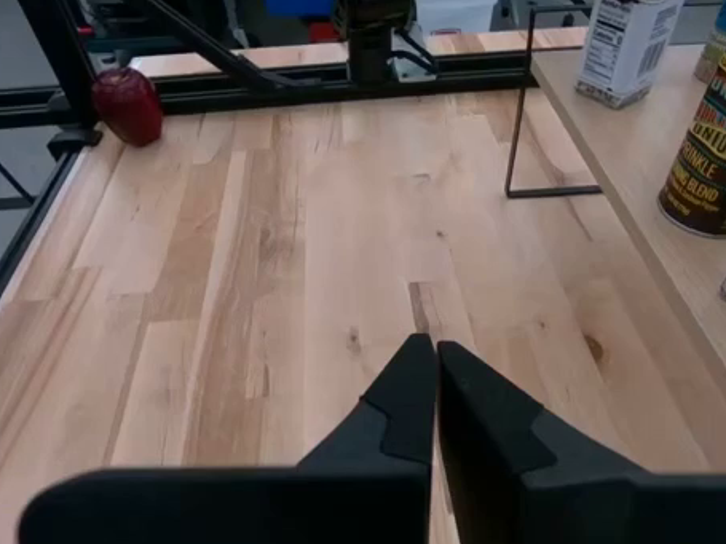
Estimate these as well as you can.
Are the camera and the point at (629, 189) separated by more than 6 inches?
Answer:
Yes.
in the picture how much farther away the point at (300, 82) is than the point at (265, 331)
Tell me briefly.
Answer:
by 10 inches
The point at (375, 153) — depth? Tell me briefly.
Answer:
Maybe 23 inches.
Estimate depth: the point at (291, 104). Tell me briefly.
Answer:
The depth is 27 inches.
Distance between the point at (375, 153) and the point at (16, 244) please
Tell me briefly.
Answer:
I get 15 inches.
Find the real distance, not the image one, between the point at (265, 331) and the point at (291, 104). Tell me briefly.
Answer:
Around 15 inches, point to point.
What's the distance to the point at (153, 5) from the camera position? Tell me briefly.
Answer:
23 inches.
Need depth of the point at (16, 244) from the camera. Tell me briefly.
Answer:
Its depth is about 20 inches.
